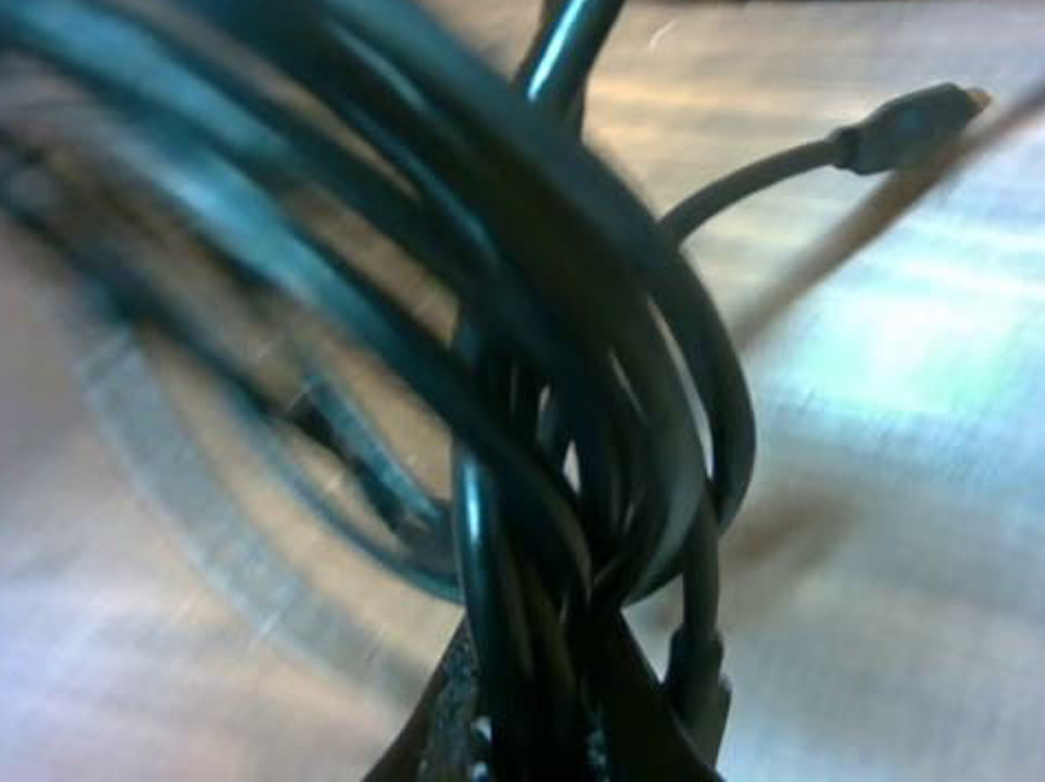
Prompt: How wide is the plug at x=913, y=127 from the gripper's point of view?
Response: 1.5cm

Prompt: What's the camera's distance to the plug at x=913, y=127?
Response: 15.4cm

